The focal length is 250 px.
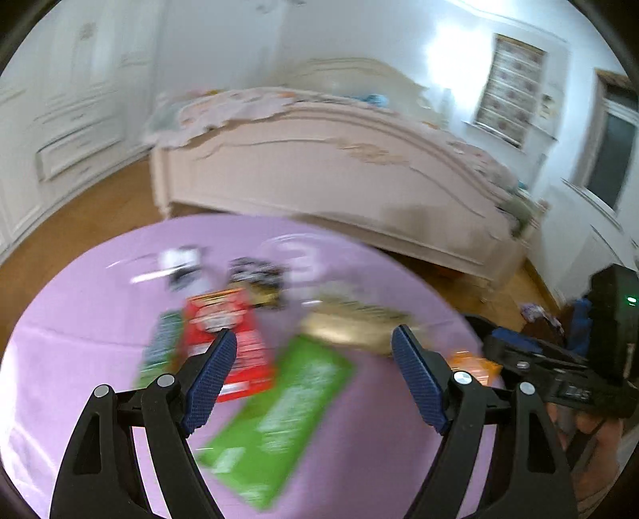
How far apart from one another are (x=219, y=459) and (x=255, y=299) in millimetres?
159

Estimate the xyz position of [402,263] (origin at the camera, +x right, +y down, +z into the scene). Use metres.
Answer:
(0.502, -0.019, 1.332)

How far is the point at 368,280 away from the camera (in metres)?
0.295

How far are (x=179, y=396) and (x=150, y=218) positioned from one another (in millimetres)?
1490

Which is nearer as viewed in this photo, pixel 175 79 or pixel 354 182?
pixel 354 182

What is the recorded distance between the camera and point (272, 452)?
0.424 ft

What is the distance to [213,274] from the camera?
0.256m

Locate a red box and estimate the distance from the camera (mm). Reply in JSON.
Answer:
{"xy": [249, 356], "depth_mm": 157}

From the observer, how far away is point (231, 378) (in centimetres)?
14.3

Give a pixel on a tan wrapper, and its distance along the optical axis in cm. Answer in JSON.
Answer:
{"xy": [352, 327], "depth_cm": 22.2}

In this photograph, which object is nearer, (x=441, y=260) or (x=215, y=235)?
(x=215, y=235)

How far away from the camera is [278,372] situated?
0.182 meters

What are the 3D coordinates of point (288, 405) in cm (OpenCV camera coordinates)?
(-1.8, 10.1, 15.8)

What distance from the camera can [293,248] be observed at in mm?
311

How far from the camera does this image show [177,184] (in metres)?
1.050

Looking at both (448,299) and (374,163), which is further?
(448,299)

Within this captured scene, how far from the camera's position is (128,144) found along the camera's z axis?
1610mm

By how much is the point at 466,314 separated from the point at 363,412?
384 millimetres

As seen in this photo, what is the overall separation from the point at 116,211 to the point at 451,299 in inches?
82.05

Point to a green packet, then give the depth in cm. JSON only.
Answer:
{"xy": [288, 415], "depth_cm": 15.2}

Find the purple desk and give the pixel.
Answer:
(80, 359)
